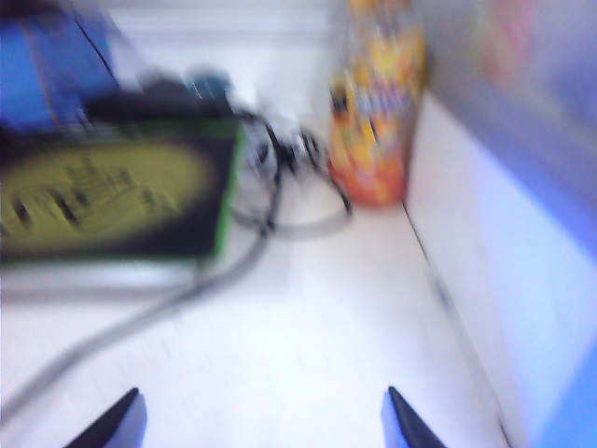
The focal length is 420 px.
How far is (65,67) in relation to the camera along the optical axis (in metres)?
0.52

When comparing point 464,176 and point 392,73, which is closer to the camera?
point 464,176

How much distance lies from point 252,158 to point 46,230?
10.30 inches

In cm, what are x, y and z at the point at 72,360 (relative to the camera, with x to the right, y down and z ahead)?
(-15.9, 9.5, 29.2)

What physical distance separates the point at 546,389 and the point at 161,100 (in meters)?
0.46

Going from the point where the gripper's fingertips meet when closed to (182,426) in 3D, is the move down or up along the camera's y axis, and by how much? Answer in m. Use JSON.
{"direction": "down", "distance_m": 0.083}

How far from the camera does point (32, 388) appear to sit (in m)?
0.27

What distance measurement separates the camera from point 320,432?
24.8 centimetres

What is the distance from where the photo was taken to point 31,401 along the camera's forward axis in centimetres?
26.5

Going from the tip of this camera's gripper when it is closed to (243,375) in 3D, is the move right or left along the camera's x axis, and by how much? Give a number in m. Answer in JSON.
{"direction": "left", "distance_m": 0.031}

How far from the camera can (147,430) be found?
249 millimetres

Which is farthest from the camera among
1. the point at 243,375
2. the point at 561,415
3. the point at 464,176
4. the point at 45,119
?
the point at 45,119

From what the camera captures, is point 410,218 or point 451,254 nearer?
point 451,254

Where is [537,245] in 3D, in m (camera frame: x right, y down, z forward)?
(0.120, 0.012, 0.218)

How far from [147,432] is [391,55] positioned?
0.34 meters

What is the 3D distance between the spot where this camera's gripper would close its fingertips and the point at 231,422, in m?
0.18

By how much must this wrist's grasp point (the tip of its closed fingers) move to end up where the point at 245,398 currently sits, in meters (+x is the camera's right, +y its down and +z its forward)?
(-0.028, 0.073, 0.172)

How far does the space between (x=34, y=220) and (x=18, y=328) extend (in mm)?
81

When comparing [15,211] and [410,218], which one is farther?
[410,218]

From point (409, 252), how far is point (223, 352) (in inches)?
7.81

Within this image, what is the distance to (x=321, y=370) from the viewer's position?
0.937 feet

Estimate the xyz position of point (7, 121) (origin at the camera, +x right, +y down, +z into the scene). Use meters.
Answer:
(-0.346, -0.118, 0.497)

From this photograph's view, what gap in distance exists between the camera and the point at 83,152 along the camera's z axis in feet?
1.44

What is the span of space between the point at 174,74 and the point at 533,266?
623 millimetres

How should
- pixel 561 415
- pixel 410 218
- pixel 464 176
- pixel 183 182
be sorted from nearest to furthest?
pixel 561 415 → pixel 464 176 → pixel 183 182 → pixel 410 218

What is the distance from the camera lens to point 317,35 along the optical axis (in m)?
0.65

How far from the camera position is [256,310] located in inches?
13.18
